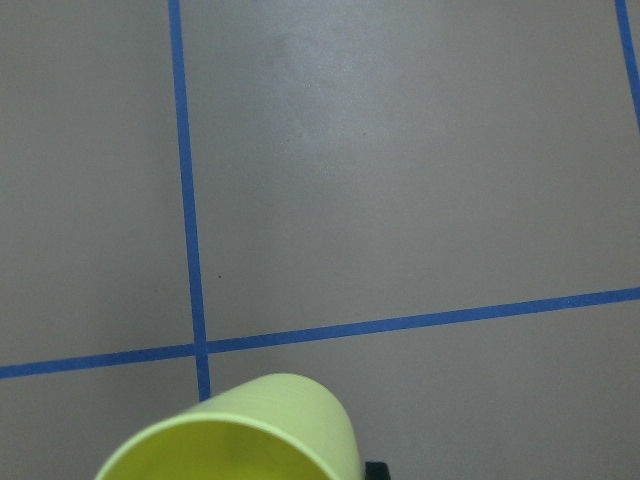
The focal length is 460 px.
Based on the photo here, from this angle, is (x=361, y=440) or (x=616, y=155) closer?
(x=361, y=440)

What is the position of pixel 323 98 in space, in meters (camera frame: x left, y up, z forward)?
(-0.003, 0.123, 0.404)

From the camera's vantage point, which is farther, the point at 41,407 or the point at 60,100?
the point at 60,100

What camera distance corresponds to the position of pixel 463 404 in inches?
14.89

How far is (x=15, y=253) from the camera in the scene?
1.272 feet

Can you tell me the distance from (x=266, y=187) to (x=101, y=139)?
0.15m

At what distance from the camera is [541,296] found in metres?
0.39

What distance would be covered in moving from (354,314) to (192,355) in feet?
0.45

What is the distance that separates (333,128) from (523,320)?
0.751ft

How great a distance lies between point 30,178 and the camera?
39.5 cm

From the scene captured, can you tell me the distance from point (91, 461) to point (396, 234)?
1.018 ft

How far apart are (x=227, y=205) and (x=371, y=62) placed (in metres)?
0.18

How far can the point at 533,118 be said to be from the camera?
0.40 m

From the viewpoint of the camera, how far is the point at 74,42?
408 millimetres

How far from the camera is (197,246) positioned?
39.0 centimetres

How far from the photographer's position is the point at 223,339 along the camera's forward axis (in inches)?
15.04

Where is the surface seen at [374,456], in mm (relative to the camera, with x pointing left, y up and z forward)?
(-44, -177, 373)

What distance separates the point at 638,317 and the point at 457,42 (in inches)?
11.14

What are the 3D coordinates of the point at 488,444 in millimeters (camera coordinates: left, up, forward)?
(-137, -168, 375)

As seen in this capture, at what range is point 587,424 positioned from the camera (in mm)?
377

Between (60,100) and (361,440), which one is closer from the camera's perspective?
(361,440)
